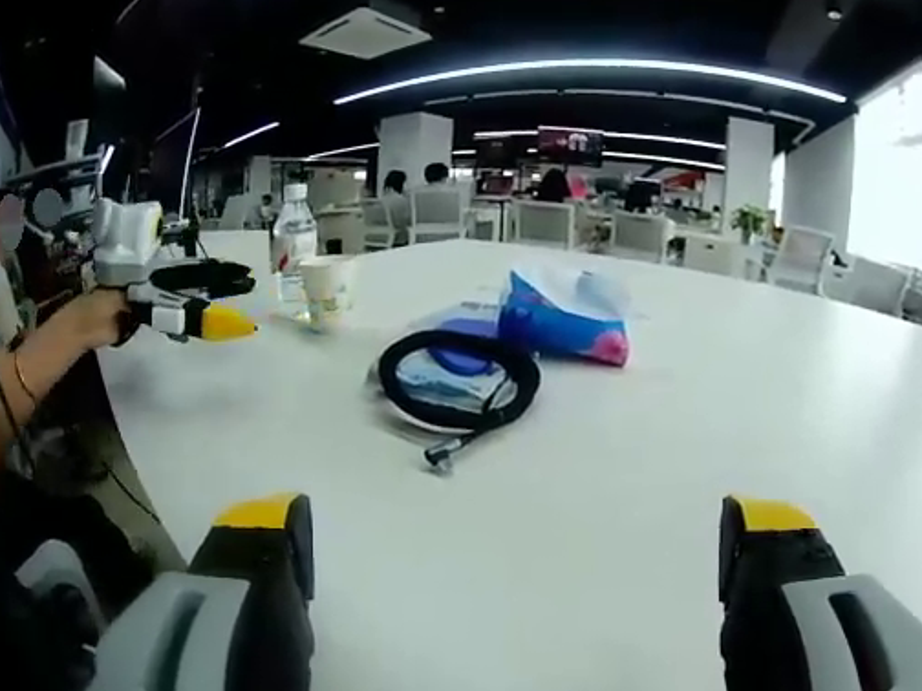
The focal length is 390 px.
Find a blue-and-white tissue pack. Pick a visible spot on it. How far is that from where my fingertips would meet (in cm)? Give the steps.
Where the fingertips would meet: pixel (535, 487), depth ≈ 12.8 cm
Blue-and-white tissue pack: pixel (566, 313), depth ≈ 38.3 cm
Ahead = object depth − fingertip depth = 38.3 − 12.8 = 25.5 cm
Right of the fingertips ≈ 5.1 cm
Down from the fingertips ≈ -7.2 cm
Total distance = √(ahead² + right² + down²) = √(25.5² + 5.1² + (-7.2)²) = 27.0 cm
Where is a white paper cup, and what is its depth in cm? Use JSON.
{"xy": [330, 276], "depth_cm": 41.8}
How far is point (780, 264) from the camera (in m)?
1.82
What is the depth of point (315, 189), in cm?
445.1
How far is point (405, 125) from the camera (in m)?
4.29
